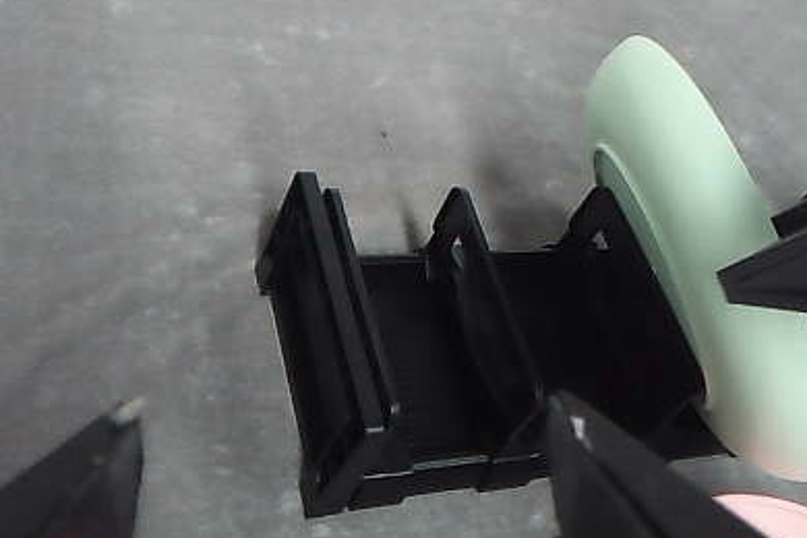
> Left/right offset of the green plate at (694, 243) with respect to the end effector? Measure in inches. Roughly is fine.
5 in to the right or so.
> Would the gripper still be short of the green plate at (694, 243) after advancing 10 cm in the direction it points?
yes
